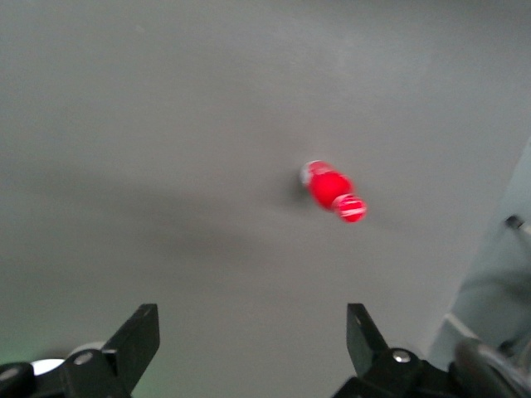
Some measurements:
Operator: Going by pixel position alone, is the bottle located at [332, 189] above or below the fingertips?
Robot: above
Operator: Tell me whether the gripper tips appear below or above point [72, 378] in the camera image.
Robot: above
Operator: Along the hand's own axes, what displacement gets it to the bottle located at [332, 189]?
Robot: 0.086 meters right, 0.035 meters up, 0.245 meters forward
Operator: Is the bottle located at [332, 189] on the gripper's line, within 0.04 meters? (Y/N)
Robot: N
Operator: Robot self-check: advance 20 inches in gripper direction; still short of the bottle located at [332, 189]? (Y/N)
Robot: N
